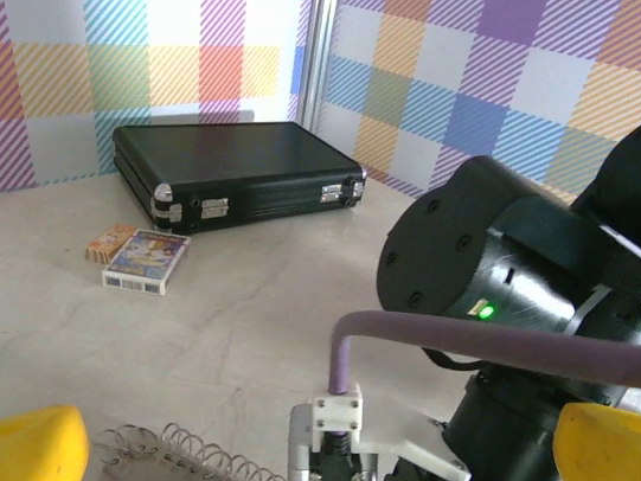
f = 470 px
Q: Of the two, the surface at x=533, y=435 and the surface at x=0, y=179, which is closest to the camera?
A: The surface at x=533, y=435
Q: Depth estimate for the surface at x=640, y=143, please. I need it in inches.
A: 6.6 inches
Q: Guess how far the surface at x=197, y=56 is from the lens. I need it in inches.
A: 28.8 inches
